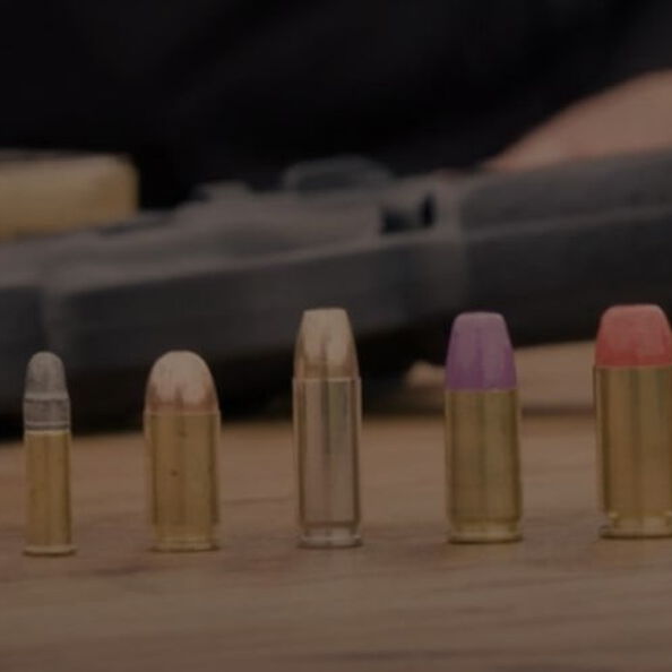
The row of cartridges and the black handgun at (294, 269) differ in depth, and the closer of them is the row of cartridges.
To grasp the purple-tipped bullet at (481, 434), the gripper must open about 9 millimeters.
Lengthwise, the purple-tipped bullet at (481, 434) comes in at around 28 millimeters.
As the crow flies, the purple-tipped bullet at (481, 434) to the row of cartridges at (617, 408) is 17 millimeters.
